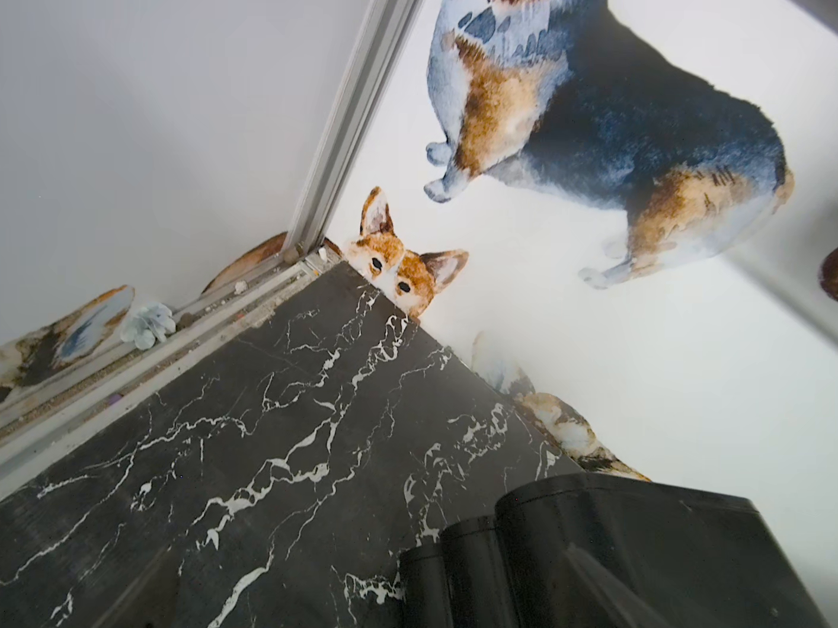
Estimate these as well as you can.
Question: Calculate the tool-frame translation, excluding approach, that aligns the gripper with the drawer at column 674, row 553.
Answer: 0.146 metres to the right and 0.080 metres down

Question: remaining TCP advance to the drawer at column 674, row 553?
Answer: roughly 0.066 metres

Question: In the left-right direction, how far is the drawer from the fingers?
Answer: 0.146 metres to the right

